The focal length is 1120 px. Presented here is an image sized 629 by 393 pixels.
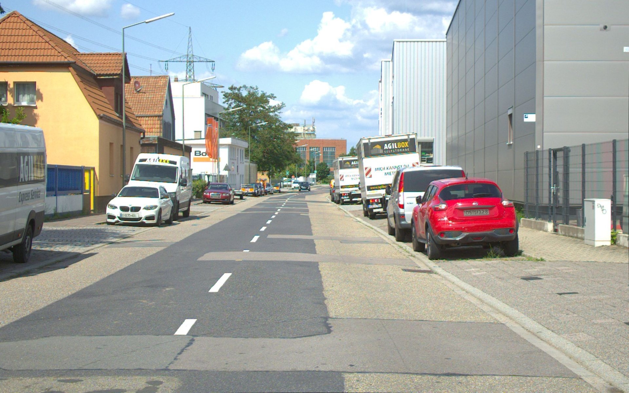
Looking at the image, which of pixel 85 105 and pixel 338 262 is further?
pixel 85 105

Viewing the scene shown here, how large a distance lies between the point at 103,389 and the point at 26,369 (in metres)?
1.03

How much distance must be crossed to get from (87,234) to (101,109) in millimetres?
18365

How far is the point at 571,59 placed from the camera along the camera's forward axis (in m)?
31.7

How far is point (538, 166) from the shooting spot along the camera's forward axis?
103 ft

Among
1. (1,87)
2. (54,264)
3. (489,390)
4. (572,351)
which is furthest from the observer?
(1,87)

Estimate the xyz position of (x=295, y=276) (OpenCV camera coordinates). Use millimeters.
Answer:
(-269, 1293, 17392)

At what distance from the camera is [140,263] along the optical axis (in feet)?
65.4

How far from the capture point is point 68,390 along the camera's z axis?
25.9 ft

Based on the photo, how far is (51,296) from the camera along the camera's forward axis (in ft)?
47.5

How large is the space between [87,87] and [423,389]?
40649mm

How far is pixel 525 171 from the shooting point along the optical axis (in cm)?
3690

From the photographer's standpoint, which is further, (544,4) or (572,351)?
(544,4)

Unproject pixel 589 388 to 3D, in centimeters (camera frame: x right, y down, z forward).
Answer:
(209, 147, 847)

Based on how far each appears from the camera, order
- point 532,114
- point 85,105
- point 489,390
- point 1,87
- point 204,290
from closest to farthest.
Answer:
point 489,390, point 204,290, point 532,114, point 1,87, point 85,105

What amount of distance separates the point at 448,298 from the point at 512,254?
8293mm

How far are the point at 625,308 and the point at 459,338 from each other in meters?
2.88

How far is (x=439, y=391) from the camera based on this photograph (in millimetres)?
8122

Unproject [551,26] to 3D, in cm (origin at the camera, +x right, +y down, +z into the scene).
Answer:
(677, -468, 3173)

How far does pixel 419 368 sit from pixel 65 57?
40.1 m

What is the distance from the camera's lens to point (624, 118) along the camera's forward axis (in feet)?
104

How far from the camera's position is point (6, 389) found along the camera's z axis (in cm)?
799

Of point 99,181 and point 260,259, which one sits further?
point 99,181
